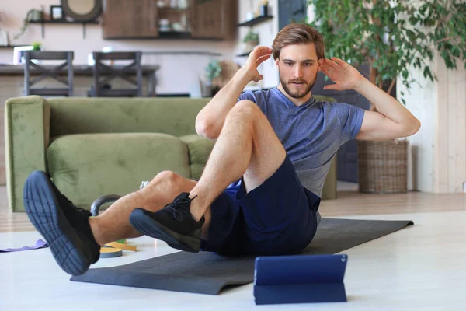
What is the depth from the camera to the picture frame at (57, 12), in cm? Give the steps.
Edge pixels: (56, 5), (56, 20)
True size across the view ≈ 19.4 cm
Apparent size = 20 − 5 = 15 px
Focal length ≈ 650 px
Distance = focal length × true size ÷ apparent size = 650 × 19.4 ÷ 15 = 840.7 cm
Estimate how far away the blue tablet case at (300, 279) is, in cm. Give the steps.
Edge pixels: (253, 279), (344, 276)
True size across the view ≈ 22.1 cm
Apparent size = √((344 − 253)² + (279 − 276)²) = 91 px
Distance = focal length × true size ÷ apparent size = 650 × 22.1 ÷ 91 = 157.9 cm
